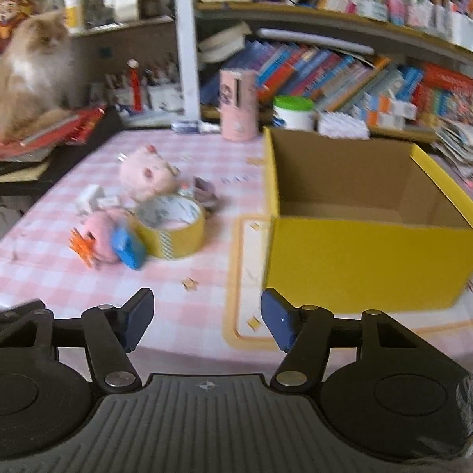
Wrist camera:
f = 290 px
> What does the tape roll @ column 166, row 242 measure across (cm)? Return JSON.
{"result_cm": 8.0}
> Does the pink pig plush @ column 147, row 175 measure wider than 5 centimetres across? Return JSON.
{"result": true}
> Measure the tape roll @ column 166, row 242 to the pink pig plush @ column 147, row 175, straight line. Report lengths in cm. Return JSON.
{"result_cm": 10.3}
